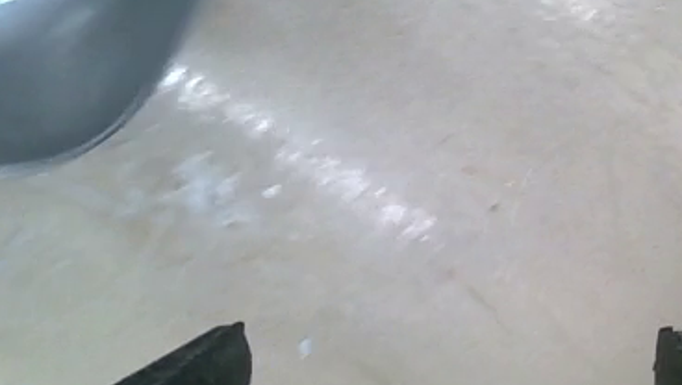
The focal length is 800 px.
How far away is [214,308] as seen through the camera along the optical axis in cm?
24.4

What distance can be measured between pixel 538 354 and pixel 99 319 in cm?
14.3

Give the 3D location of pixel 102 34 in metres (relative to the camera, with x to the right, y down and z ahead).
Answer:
(-0.052, -0.035, 0.193)

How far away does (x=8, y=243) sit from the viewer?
0.223 m

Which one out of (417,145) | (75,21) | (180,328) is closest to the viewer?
(75,21)

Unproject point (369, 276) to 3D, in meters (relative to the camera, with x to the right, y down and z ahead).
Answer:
(0.010, 0.026, 0.246)

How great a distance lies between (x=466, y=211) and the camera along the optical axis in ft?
0.783

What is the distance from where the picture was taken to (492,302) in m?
0.259

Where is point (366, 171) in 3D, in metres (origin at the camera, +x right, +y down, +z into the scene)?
(0.008, -0.006, 0.227)

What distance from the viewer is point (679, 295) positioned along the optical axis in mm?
271

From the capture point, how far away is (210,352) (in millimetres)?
132

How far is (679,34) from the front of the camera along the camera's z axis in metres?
0.217

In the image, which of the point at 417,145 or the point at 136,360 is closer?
the point at 417,145

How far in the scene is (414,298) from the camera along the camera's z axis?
253 mm

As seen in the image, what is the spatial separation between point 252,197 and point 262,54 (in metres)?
0.041

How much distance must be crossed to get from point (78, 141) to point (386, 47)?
7.6 centimetres

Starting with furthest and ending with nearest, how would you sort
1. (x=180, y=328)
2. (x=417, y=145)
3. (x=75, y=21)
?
(x=180, y=328) > (x=417, y=145) > (x=75, y=21)

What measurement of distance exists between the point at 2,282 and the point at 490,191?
13.5cm

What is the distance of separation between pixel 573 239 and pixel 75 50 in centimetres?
15.3

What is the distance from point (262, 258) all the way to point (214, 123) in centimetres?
4.5

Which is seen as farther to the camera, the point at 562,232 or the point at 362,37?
the point at 562,232

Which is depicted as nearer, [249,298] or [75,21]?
[75,21]

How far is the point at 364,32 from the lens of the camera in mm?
206
